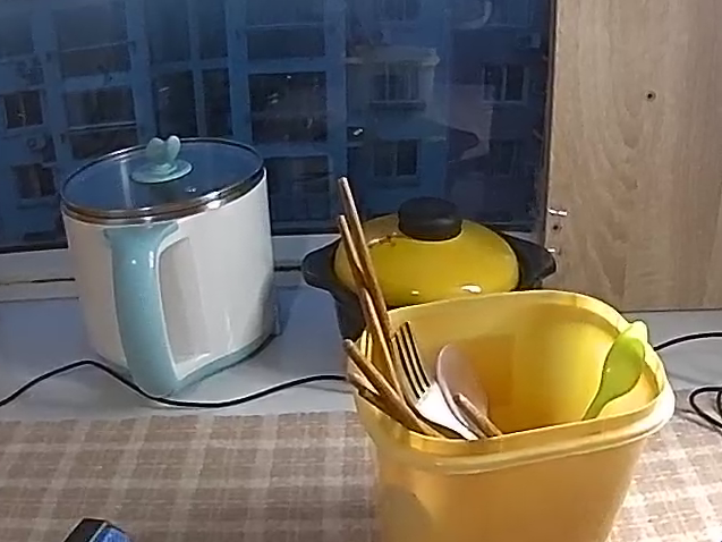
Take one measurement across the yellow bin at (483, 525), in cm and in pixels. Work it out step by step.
True size: about 13.1 cm
Opposite edges: (376, 472), (666, 421)
Size in the image = sqrt((666 - 376)^2 + (472 - 421)^2) = 294 px
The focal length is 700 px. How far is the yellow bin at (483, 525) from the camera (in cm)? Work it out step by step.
Depth = focal length * true size / size in the image = 700 * 13.1 / 294 = 31.2 cm
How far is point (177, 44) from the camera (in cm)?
59.6
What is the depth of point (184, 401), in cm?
51.4
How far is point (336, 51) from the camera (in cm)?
61.9
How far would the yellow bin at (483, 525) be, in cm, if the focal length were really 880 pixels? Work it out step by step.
Depth = focal length * true size / size in the image = 880 * 13.1 / 294 = 39.2 cm
